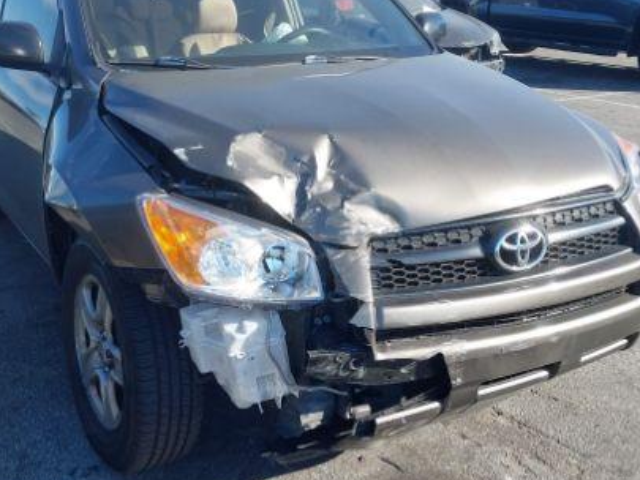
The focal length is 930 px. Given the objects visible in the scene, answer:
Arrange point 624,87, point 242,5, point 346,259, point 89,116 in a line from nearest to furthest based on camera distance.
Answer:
1. point 346,259
2. point 89,116
3. point 242,5
4. point 624,87

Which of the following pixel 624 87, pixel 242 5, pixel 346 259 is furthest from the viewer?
pixel 624 87

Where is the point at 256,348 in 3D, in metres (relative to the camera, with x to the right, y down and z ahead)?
(-0.18, 0.30, 2.61)

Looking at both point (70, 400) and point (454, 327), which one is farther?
point (70, 400)

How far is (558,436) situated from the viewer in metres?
3.53

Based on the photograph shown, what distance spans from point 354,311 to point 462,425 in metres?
1.18

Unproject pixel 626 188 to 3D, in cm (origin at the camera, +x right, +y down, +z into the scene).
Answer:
(104, -18, 322)

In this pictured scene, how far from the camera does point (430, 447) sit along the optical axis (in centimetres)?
344

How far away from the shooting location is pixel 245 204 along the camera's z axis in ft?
8.98

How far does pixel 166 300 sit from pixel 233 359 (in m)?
0.28

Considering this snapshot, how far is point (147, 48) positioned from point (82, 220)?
103 centimetres

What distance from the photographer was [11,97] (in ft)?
13.5

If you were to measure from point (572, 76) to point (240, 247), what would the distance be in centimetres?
1169

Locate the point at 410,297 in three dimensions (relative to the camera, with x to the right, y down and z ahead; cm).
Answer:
(26, 16, 270)

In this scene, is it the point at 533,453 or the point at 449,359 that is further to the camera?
the point at 533,453

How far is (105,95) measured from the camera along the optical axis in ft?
10.8

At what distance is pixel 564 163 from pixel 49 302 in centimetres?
279

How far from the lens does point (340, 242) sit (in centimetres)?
266

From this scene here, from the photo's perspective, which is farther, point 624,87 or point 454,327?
point 624,87

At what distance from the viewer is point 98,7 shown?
373cm

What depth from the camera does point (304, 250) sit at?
8.68ft

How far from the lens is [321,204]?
2.73 m

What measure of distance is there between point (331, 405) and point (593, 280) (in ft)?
3.08
